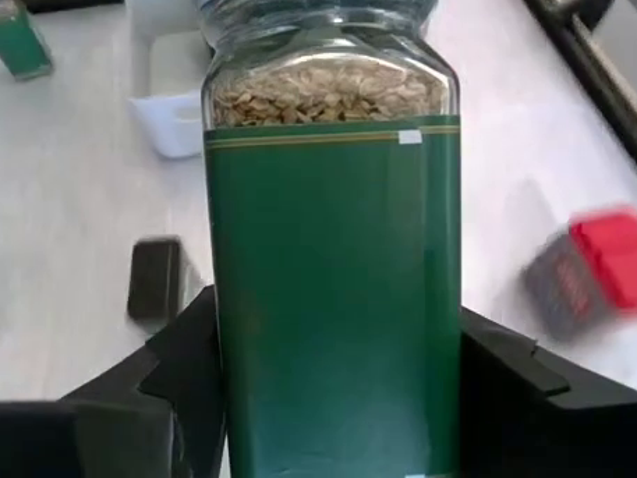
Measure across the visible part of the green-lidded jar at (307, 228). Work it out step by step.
True size ≈ 4.1 cm
Opposite edges: (211, 230), (460, 226)
Size in pixels = √((460 - 211)² + (230 - 226)²) = 249 px
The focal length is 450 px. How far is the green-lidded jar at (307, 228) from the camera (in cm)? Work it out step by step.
Depth = focal length × true size / size in pixels = 450 × 4.1 / 249 = 7.4 cm
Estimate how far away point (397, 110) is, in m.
0.068
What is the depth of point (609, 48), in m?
0.517
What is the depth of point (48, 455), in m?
0.036
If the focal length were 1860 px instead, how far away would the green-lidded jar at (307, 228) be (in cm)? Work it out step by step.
Depth = focal length × true size / size in pixels = 1860 × 4.1 / 249 = 30.6 cm
